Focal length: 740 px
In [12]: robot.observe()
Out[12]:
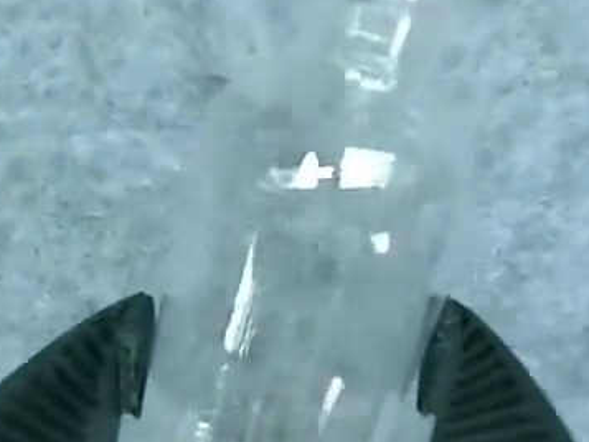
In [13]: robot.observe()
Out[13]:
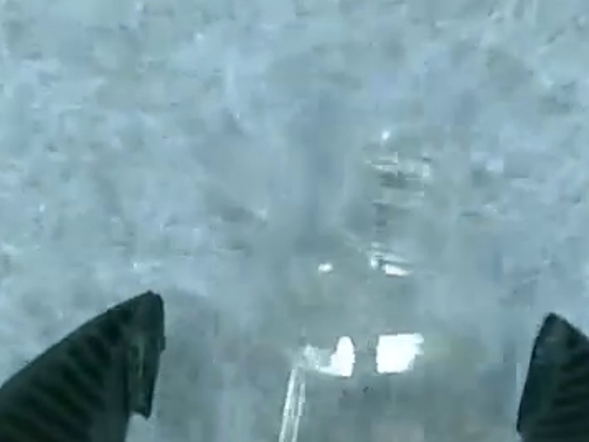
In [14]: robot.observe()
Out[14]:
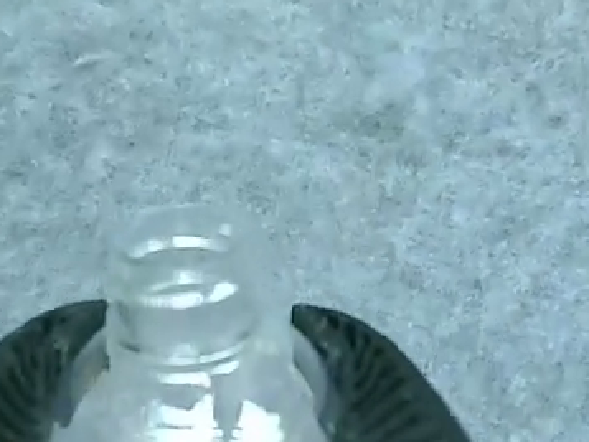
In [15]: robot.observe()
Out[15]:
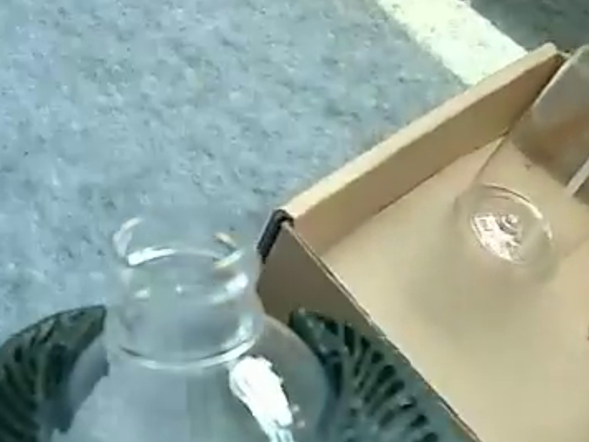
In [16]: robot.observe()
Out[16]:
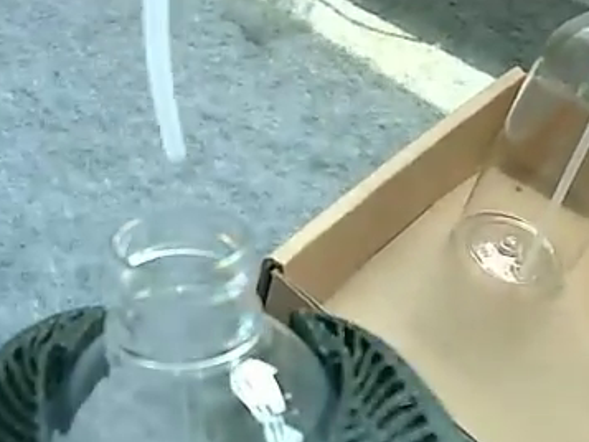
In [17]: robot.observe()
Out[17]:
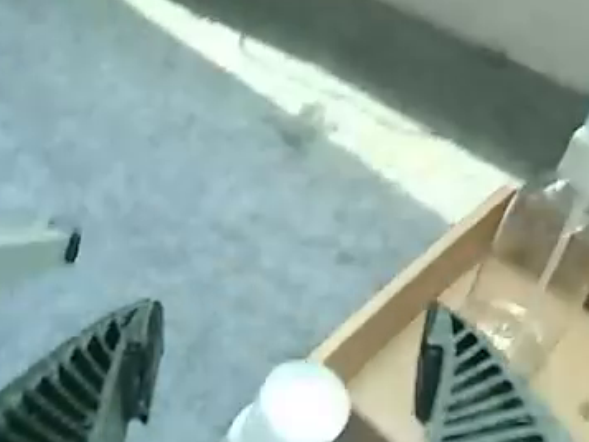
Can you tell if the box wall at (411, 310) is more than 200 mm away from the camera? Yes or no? Yes
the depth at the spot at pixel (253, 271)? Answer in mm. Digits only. 357
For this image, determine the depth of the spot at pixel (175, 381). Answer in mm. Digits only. 311
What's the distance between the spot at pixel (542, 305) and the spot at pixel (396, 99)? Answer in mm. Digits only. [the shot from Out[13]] 46
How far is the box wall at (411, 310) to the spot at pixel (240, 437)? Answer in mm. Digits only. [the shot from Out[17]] 183
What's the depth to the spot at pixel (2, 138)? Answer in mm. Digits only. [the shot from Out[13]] 116
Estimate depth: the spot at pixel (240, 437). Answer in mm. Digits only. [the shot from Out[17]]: 164
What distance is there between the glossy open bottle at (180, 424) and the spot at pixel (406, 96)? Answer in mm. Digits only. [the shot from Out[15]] 229
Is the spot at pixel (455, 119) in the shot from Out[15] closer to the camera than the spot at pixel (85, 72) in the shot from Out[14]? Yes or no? No
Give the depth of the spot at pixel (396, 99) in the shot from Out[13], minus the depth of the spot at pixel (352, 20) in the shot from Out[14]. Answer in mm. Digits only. -91
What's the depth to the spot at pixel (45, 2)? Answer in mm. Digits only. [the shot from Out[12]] 124
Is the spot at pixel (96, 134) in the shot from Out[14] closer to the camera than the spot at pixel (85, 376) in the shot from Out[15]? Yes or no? No
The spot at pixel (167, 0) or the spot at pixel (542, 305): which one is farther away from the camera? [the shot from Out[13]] spot at pixel (542, 305)
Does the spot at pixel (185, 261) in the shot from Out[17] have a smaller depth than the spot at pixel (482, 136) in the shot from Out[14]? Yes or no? No
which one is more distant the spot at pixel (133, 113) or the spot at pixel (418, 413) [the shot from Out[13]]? spot at pixel (418, 413)
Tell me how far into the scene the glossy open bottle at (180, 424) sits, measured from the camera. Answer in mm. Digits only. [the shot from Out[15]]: 103
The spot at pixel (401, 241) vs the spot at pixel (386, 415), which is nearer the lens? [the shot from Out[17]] spot at pixel (386, 415)
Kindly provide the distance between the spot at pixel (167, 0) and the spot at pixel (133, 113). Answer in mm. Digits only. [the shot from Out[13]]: 18
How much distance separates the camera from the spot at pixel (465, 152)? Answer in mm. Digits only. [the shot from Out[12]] 140
